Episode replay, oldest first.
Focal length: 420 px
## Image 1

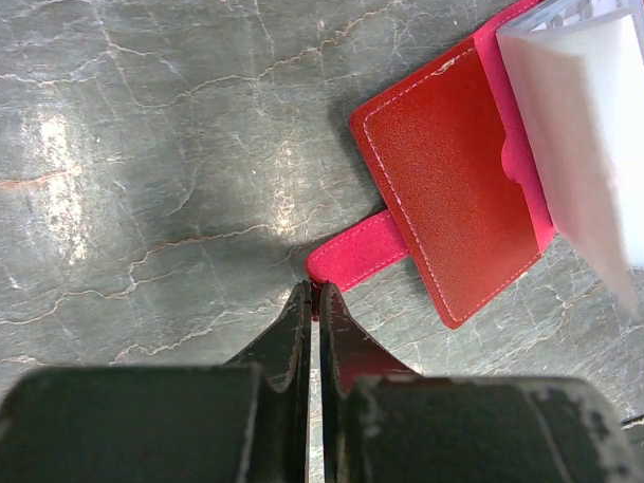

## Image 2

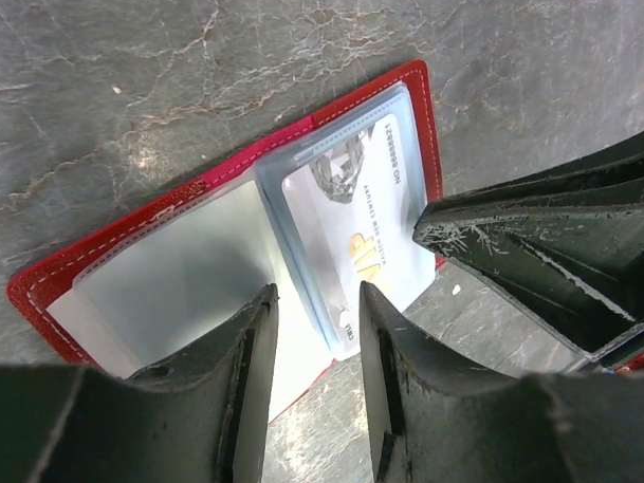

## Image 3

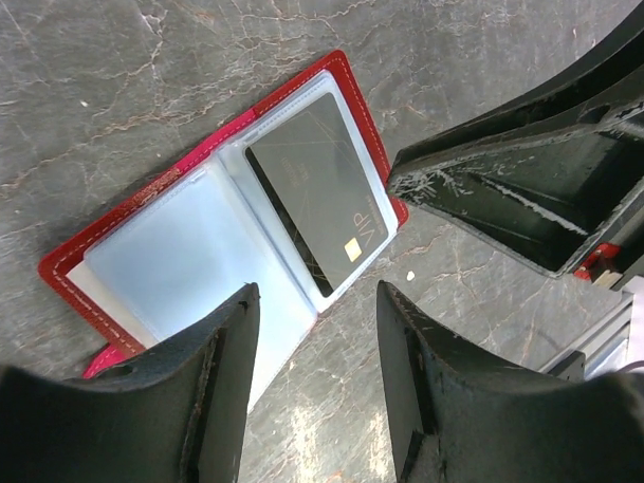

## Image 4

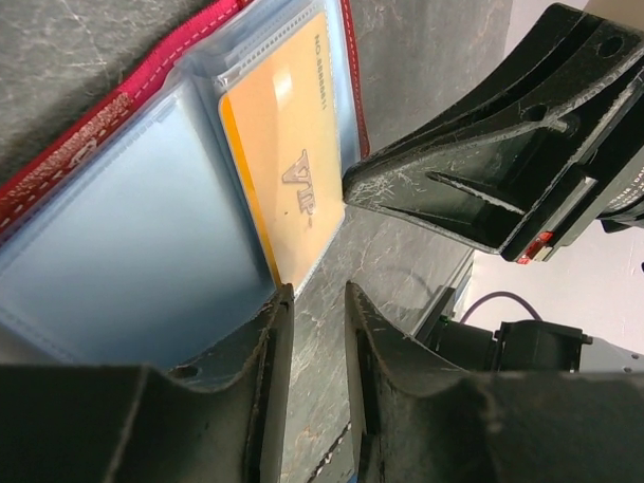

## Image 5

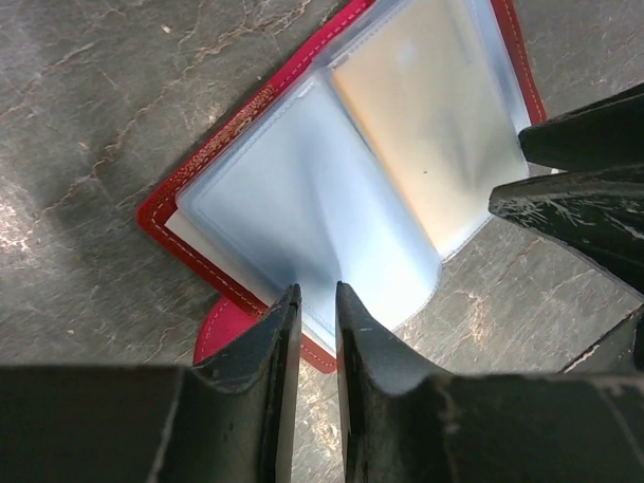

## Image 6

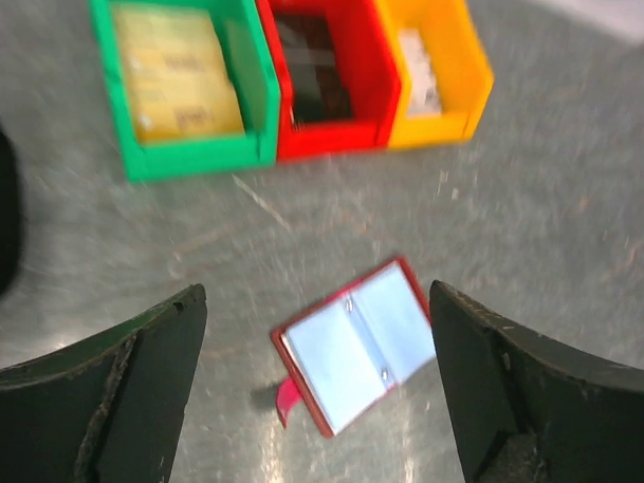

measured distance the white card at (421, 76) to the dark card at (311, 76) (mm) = 139
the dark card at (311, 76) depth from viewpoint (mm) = 417
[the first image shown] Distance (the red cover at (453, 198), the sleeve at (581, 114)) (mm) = 51
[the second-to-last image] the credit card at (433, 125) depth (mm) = 154
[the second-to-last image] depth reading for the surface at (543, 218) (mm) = 148
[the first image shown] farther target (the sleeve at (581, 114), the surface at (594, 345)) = surface at (594, 345)
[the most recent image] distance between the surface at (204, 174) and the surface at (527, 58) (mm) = 513
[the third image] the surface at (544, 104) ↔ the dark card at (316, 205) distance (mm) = 103
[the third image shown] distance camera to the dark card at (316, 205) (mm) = 197
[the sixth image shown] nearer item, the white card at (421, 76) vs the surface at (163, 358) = surface at (163, 358)
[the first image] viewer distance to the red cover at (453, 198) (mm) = 164
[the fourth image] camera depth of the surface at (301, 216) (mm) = 148
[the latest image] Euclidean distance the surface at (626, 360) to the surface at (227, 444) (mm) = 520
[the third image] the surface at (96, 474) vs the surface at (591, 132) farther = surface at (591, 132)
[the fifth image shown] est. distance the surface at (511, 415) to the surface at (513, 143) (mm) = 173
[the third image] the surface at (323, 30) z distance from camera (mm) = 197
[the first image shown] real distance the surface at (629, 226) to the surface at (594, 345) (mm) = 140
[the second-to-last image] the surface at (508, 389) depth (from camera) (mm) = 33
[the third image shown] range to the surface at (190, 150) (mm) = 166
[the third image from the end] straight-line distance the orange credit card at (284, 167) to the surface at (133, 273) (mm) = 55
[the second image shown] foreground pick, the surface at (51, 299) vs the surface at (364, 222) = surface at (51, 299)
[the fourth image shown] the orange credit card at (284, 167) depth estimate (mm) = 128
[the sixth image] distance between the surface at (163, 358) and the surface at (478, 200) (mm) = 454
